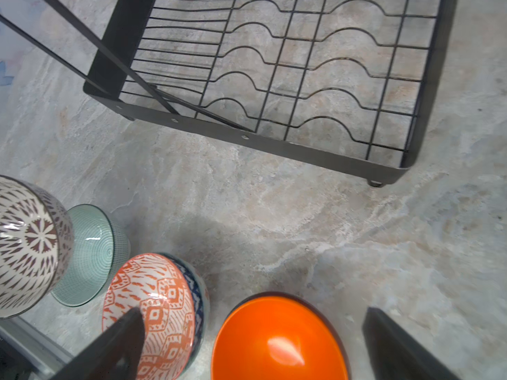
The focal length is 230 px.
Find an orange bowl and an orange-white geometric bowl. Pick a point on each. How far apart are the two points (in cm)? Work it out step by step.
Orange bowl: at (277, 353), depth: about 21.9 cm
Orange-white geometric bowl: at (148, 285), depth: about 27.6 cm
Difference across the image: about 15.2 cm
Depth difference = 27.6 - 21.9 = 5.7 cm
Total distance = sqrt(difference across the image^2 + depth difference^2) = sqrt(15.2^2 + 5.7^2) = 16.2 cm
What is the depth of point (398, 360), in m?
0.073
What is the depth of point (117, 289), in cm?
25.4
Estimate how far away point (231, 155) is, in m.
0.311
